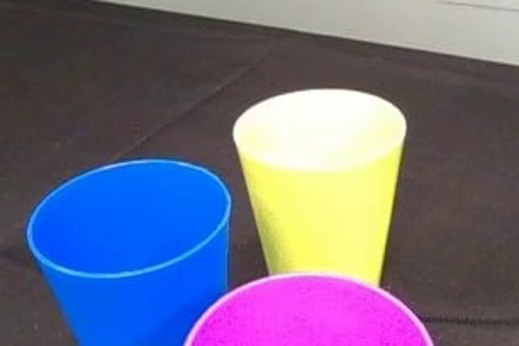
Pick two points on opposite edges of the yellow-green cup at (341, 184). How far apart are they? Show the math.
Actual size ≈ 5.6 cm
Opposite edges: (243, 173), (396, 191)
Size in the image = √((396 - 243)² + (191 - 173)²) = 154 px
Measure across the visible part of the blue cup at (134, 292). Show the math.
Actual size ≈ 5.6 cm
Opposite edges: (68, 326), (228, 245)
Size in the image = √((228 - 68)² + (326 - 245)²) = 179 px
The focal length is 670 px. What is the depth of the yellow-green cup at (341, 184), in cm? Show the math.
Depth = focal length · actual size / size in the image = 670 · 5.6 / 154 = 24.4 cm
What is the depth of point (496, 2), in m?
0.721
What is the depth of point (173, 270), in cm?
18.7
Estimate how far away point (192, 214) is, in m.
0.237
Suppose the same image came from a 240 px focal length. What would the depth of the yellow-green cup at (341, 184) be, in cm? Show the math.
Depth = focal length · actual size / size in the image = 240 · 5.6 / 154 = 8.7 cm
